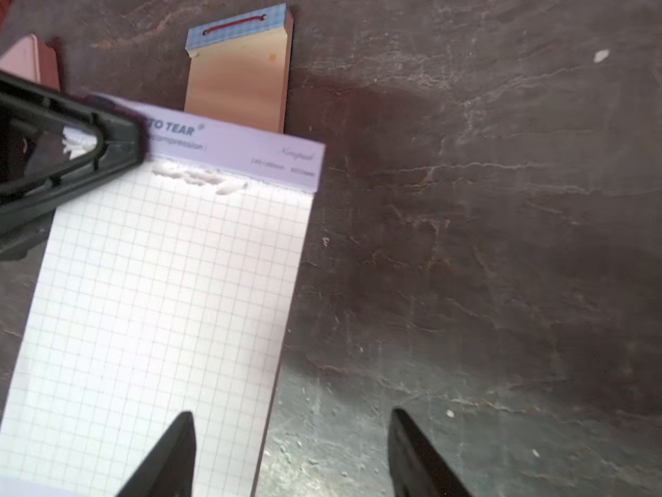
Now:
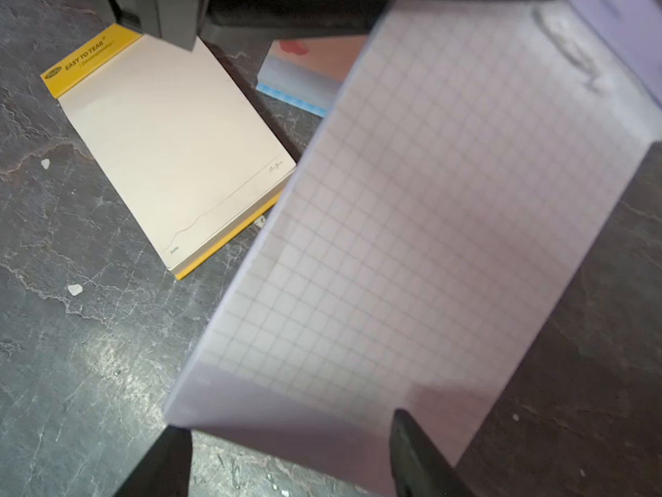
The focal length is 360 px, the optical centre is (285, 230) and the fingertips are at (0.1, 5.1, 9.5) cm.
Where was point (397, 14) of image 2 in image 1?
[60, 214]
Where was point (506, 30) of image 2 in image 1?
[141, 185]
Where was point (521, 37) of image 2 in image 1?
[154, 184]
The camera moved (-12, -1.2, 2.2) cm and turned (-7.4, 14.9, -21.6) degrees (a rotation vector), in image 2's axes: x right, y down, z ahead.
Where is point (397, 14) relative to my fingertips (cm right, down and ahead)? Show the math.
Match in image 1: (60, 214)
Lens distortion: small
With the camera's turn undone = (60, 214) rotated by (7.4, -14.9, 21.6) degrees = (-69, 33)
Shift in x = -69 - 397 = -466 px
Pixels from centre = -69 - 285 = -354 px
Depth = (focal length * move right - pixels from centre * move ahead) / shift = (360 * (-12) - (-354) * 2.2) / (-466) = (-4320 - (-778.8)) / (-466) = -3541.2 / (-466) = 7.6 cm
Right of the camera ≈ 2.4 cm
Down from the camera ≈ -4.2 cm
Offset = (right, down, depth) - fingertips = (2.4, -4.2, 7.6) - (0.1, 5.1, 9.5) = (2.3, -9.3, -1.9) cm
Between the fingers? no
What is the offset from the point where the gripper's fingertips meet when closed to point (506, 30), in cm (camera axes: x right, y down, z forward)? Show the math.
Match in image 1: (141, 185)
Lens distortion: small
With the camera's turn undone = (141, 185) rotated by (7.4, -14.9, 21.6) degrees = (54, 47)
Shift in x = 54 - 506 = -452 px
Pixels from centre = 54 - 285 = -231 px
Depth = (focal length * move right - pixels from centre * move ahead) / shift = (360 * (-12) - (-231) * 2.2) / (-452) = (-4320 - (-508.2)) / (-452) = -3811.8 / (-452) = 8.4 cm
Right of the camera ≈ 5.2 cm
Down from the camera ≈ -4.4 cm
Offset = (right, down, depth) - fingertips = (5.2, -4.4, 8.4) - (0.1, 5.1, 9.5) = (5.1, -9.5, -1.1) cm
Between the fingers? no
